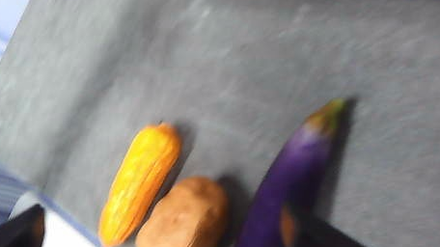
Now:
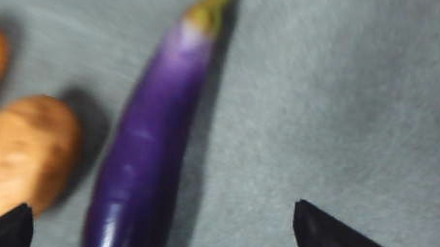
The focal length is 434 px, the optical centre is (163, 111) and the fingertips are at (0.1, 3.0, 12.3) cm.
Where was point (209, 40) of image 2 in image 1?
[326, 138]
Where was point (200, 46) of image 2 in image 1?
[317, 142]
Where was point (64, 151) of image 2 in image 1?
[215, 215]
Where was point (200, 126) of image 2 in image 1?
[322, 207]
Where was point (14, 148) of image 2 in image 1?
[183, 209]
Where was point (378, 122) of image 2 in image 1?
out of view
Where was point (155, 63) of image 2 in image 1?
[282, 153]
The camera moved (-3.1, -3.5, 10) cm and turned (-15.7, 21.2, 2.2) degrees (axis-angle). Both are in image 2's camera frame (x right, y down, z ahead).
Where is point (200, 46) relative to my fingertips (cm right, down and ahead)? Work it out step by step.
Same point in image 1: (317, 142)
Lens distortion: small
Corrected for the turn = (317, 142) rotated by (15.7, -21.2, -2.2) degrees = (150, 19)
Parallax in x = 150 - 200 = -50 px
Pixels from centre = 150 - 163 = -13 px
Depth = (focal length × move right - pixels from centre × move ahead) / parallax = (434 × (-3.1) - (-13) × 10) / (-50) = (-1345.4 - (-130)) / (-50) = -1215.4 / (-50) = 24.3 cm
Right of the camera = (x - centre x) × depth / focal length = (200 - 163) × 24.3 / 434 = 2.1 cm
Down from the camera = (y - centre y) × depth / focal length = (46 - 111) × 24.3 / 434 = -3.6 cm
Offset = (right, down, depth) - fingertips = (2.1, -3.6, 24.3) - (0.1, 3.0, 12.3) = (2.0, -6.6, 12.0) cm
Would the fingertips close on that exact spot? no
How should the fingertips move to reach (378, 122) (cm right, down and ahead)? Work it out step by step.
Same point in image 1: out of view, so can't triangulate
Depth by eye ≈ 22.6 cm
Right of the camera = (x - centre x) × depth / focal length = (378 - 163) × 22.6 / 434 = 11.2 cm
Down from the camera = (y - centre y) × depth / focal length = (122 - 111) × 22.6 / 434 = 0.6 cm
Offset = (right, down, depth) - fingertips = (11.2, 0.6, 22.6) - (0.1, 3.0, 12.3) = (11.1, -2.4, 10.3) cm
Would the fingertips close on that exact spot? no
